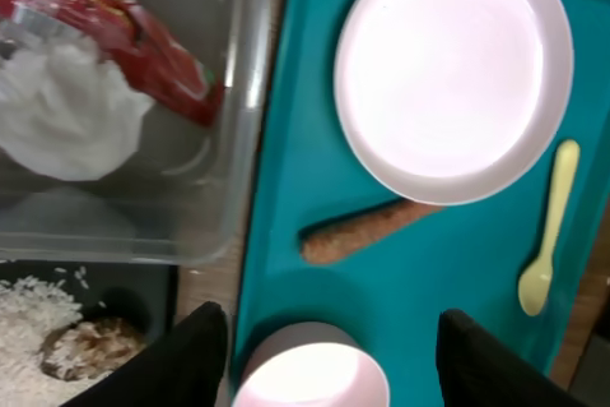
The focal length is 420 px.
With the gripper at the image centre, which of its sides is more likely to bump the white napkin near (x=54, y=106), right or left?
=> left
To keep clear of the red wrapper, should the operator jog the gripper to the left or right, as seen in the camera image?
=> right
